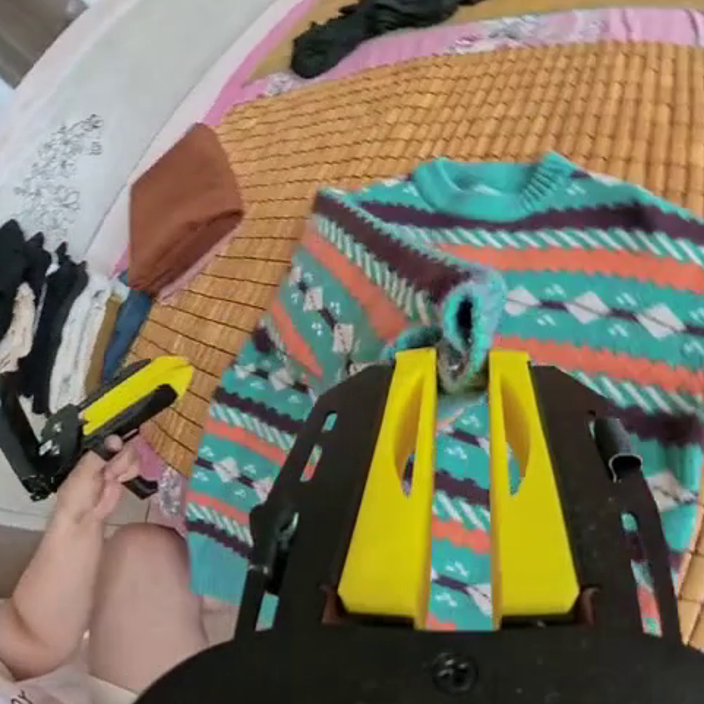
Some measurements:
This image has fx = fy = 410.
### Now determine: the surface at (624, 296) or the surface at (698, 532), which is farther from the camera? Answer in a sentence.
That would be the surface at (624, 296).

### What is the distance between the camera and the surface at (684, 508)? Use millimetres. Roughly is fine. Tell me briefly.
About 237 mm from the camera.

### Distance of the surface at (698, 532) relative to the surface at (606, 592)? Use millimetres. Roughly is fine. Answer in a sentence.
It's about 351 mm.

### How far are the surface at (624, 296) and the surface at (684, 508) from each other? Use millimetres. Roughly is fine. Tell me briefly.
Around 210 mm.

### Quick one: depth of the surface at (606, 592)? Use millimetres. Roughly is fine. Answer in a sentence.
The depth is 51 mm.

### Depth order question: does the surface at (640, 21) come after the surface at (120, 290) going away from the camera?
No

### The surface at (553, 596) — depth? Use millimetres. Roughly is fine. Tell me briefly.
53 mm from the camera.

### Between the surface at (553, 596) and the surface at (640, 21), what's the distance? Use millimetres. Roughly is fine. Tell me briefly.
Somewhere around 898 mm.

